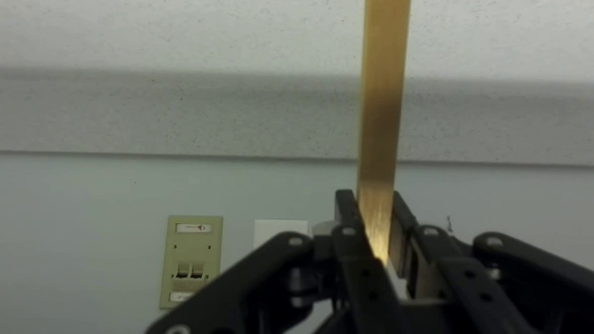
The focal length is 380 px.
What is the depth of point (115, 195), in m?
0.507
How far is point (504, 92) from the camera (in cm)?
50.4
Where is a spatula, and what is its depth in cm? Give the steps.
Position in the image: (384, 84)
Edge pixels: (360, 122), (399, 124)
Size in the image = sqrt((399 - 360)**2 + (124 - 122)**2) = 39 px
Real size ~ 1.3 cm
Distance from the camera = focal length * real size / size in the image = 380 * 1.3 / 39 = 12.7 cm
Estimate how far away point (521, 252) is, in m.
0.113
